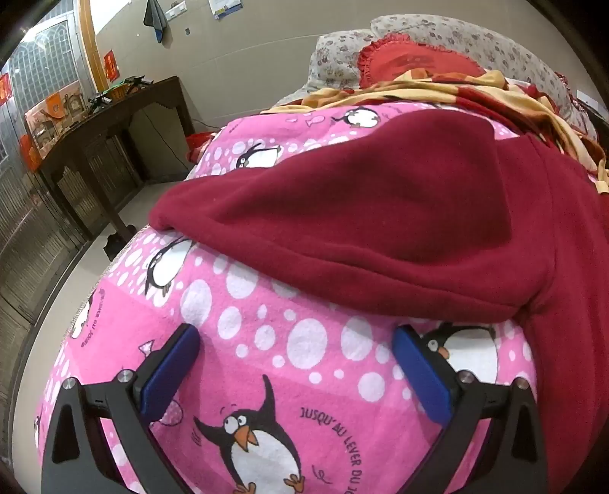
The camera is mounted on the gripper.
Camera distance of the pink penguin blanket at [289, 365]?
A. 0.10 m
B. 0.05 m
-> A
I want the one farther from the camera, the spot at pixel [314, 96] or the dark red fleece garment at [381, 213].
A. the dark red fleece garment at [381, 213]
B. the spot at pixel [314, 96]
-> B
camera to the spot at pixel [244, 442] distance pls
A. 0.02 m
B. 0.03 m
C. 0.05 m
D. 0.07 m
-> D
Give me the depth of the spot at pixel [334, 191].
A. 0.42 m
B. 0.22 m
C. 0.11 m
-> C
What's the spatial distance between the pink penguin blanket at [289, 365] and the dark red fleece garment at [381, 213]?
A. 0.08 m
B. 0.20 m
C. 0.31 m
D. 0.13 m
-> A
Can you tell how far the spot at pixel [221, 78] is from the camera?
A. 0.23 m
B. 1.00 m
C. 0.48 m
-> B
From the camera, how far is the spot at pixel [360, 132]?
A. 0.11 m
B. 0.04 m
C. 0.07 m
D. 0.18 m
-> D
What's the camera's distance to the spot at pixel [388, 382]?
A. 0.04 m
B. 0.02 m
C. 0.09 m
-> C
